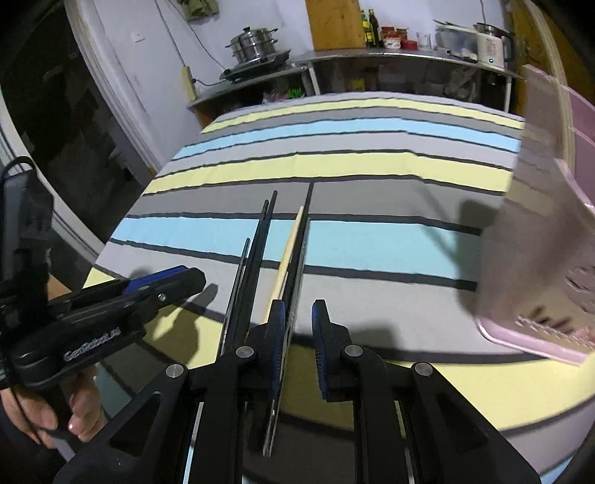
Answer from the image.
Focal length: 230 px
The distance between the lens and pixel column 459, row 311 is 12 cm.
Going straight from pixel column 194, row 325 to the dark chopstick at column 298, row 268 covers 10 cm.
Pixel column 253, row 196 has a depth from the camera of 24 cm.
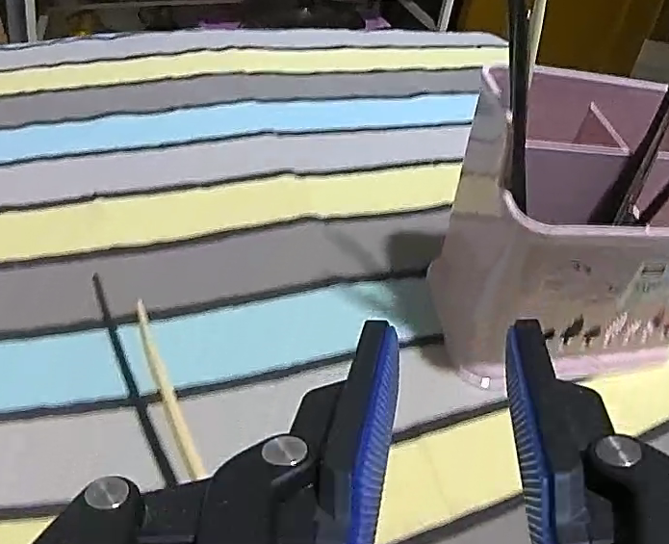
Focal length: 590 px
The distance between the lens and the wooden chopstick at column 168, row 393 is 29 cm.
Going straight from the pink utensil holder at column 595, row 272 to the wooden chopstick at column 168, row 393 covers 21 cm.
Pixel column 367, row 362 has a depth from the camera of 11 cm.
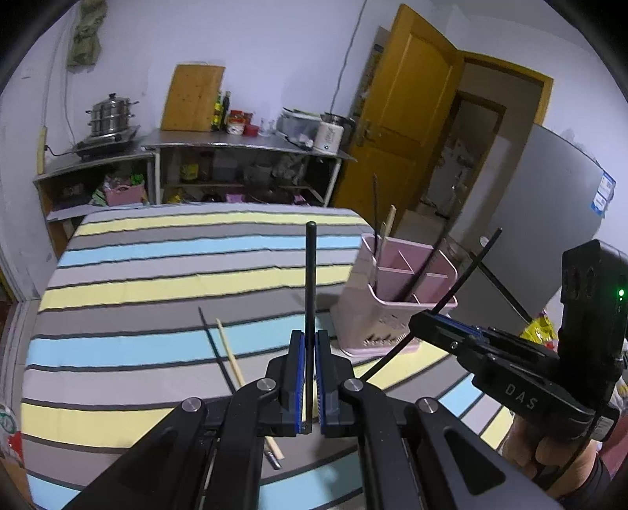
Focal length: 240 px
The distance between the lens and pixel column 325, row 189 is 151 cm.
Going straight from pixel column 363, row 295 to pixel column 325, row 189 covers 136 cm.
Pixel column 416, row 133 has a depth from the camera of 147 cm.
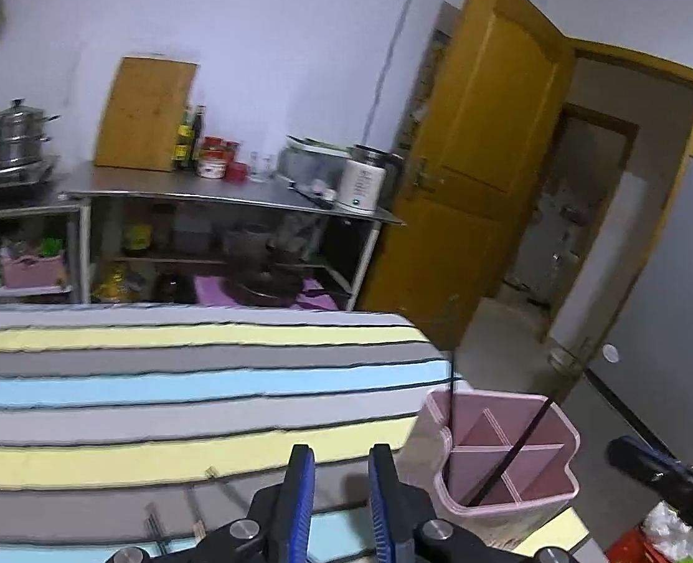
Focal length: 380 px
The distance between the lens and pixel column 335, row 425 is 41 cm.
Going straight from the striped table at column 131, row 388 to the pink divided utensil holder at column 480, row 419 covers 36 cm.
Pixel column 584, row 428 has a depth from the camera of 98 cm.
